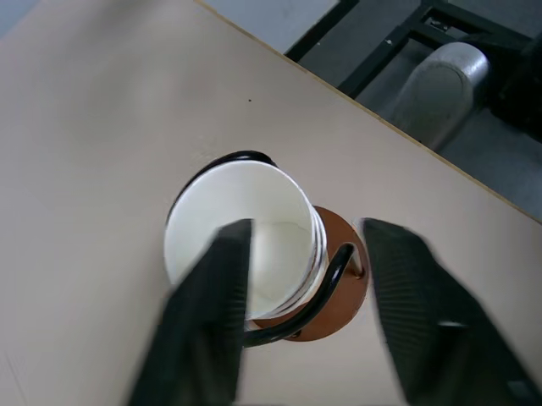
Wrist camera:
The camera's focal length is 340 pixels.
Input: Given the surface at [206, 43] and the surface at [439, 166], return the one closer to the camera.
1) the surface at [206, 43]
2) the surface at [439, 166]
Output: 2
Input: Please report the distance between the lens and the surface at [295, 115].
1) 17.3 cm
2) 30.6 cm
Output: 2
Input: Could you estimate how far the surface at [303, 30] is from the camera?
1) 199.5 cm
2) 103.8 cm
Output: 2
Input: Quick one: how much further out is the surface at [442, 108] than the surface at [168, 309]?
1) 53.3 cm
2) 20.3 cm
3) 32.9 cm
4) 12.5 cm
Output: 3
Input: So how far away from us is the surface at [358, 19] in this picture?
1) 198.6 cm
2) 107.0 cm
Output: 2
